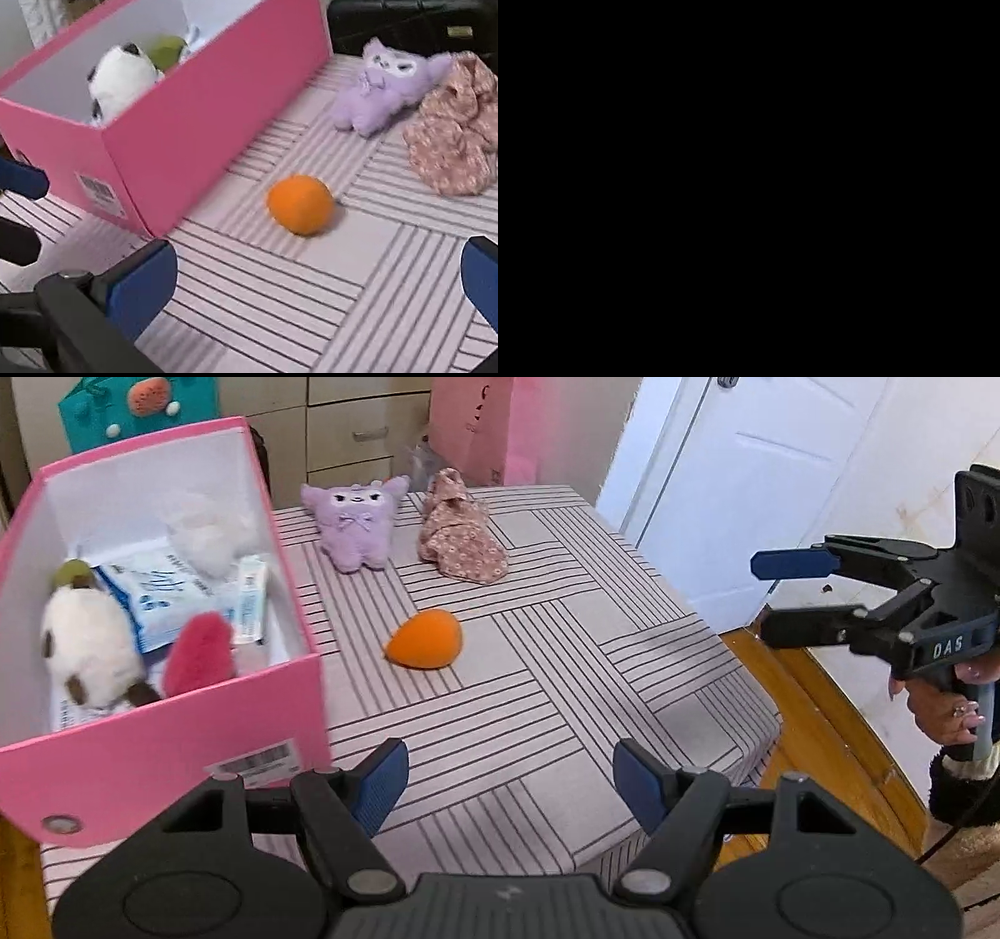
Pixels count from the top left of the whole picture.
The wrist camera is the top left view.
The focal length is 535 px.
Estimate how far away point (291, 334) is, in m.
0.305
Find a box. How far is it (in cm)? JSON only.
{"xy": [195, 132], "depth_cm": 40.4}
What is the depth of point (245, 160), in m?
0.452
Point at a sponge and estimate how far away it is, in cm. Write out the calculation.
Position in the image: (299, 204)
Endpoints: (279, 179), (325, 230)
Size in the image = √((325 - 279)² + (230 - 179)²) = 69 px
True size ≈ 4.7 cm
Depth = focal length × true size / size in the image = 535 × 4.7 / 69 = 36.4 cm
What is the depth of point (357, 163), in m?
0.425
